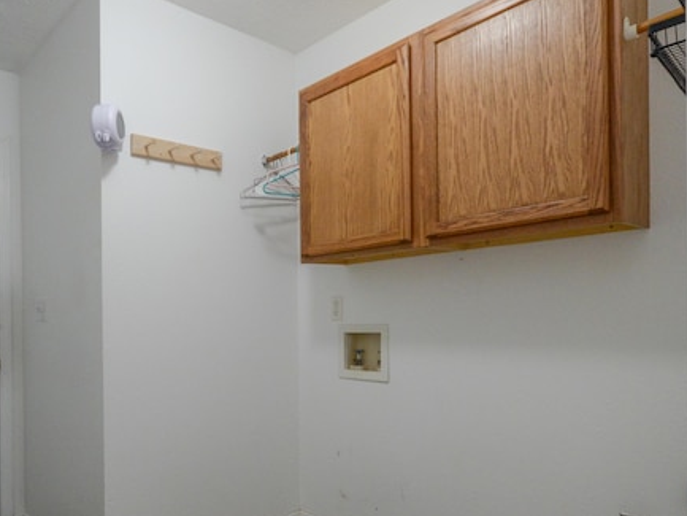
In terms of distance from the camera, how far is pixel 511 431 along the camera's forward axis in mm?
1954

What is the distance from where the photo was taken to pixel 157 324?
212 cm

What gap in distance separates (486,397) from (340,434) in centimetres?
82

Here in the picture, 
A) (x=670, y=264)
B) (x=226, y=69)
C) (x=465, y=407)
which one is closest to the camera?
(x=670, y=264)

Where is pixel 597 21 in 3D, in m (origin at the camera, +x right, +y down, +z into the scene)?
(0.70, -0.66, 1.52)

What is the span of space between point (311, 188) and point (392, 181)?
1.42 feet

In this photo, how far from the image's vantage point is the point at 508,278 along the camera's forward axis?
201 cm

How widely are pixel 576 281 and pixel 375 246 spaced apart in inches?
28.1

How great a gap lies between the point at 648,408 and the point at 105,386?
194 centimetres

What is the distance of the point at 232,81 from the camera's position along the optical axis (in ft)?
8.25

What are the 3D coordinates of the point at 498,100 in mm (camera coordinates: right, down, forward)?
(487, -498, 1690)

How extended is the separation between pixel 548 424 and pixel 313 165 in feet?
4.52

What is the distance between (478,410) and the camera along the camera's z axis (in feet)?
6.71

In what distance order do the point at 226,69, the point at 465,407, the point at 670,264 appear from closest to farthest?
the point at 670,264
the point at 465,407
the point at 226,69

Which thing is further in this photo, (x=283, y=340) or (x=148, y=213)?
(x=283, y=340)

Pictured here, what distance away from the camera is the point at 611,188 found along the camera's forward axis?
1.49 m

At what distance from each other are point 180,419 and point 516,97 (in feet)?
6.03

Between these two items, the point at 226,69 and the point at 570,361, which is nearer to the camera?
the point at 570,361

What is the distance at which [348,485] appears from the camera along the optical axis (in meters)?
2.45

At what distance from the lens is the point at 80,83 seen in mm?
2162

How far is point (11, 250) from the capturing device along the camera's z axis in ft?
8.79

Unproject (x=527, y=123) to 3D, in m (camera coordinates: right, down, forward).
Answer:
(0.55, -0.41, 1.63)

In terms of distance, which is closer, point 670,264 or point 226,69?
point 670,264
